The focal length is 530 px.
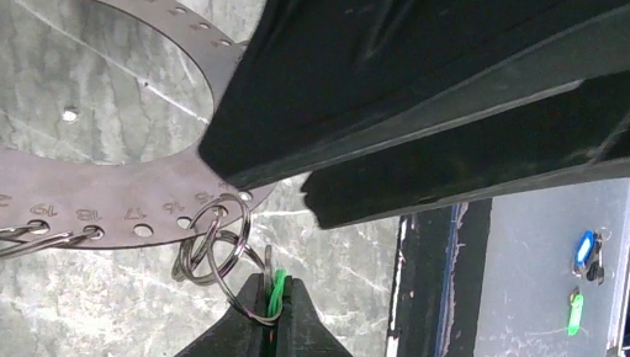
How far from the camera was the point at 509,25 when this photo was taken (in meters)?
0.065

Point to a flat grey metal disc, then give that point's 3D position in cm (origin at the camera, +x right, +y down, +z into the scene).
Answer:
[112, 196], at (-4.8, 0.4, 12.6)

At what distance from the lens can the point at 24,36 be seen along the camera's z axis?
0.648 feet

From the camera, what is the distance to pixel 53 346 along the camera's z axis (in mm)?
209

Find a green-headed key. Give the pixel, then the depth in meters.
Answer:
(275,291), 0.124 meters

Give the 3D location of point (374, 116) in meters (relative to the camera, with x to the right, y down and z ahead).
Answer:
(0.009, -0.009, 0.079)

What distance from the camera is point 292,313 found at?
108 millimetres

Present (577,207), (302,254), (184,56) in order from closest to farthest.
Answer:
(184,56) < (302,254) < (577,207)

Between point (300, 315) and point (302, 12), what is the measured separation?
5.8 cm

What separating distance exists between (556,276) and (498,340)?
0.131 metres

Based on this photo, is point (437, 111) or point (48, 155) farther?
point (48, 155)

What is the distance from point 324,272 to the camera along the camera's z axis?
31.9 centimetres

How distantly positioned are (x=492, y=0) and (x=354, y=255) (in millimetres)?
277

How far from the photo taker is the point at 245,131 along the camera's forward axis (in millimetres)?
96

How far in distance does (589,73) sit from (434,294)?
1.157 feet

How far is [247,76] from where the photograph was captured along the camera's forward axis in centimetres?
9.8

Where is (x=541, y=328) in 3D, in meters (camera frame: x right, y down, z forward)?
(0.237, 0.157, 0.548)

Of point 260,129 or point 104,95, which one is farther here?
point 104,95

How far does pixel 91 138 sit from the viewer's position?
21.7 cm
